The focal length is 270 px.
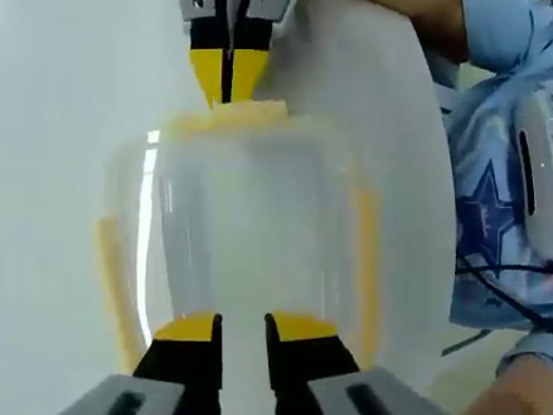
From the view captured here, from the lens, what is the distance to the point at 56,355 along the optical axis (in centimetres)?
18.5

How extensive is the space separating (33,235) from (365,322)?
13.03 inches

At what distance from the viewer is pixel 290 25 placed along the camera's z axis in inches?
8.02

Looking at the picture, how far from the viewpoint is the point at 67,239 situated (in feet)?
0.614

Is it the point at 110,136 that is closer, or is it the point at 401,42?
the point at 110,136

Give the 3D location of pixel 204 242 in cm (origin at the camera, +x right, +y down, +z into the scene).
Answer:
(-5.5, 2.8, 19.9)

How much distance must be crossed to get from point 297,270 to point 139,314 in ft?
0.461

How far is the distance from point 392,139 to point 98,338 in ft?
1.077

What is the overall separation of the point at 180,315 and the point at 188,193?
0.335 ft

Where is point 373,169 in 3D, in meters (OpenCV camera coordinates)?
(0.082, -0.030, 0.212)

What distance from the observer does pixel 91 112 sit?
0.187 metres

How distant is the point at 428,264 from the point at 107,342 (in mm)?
312

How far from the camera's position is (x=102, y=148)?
0.623 ft

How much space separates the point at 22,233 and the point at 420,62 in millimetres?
456

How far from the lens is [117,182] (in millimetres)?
192

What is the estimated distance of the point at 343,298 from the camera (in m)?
0.211

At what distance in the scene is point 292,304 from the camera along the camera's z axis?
0.679ft

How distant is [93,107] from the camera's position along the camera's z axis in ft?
0.615

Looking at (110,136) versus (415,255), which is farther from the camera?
(415,255)

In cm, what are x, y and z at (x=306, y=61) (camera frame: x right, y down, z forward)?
(3.0, -12.5, 20.5)
